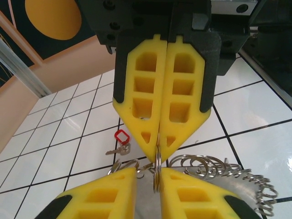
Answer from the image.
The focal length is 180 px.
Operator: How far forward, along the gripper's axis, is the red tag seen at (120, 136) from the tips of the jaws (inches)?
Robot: 9.5
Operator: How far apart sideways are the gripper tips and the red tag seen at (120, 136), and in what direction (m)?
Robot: 0.052 to the left
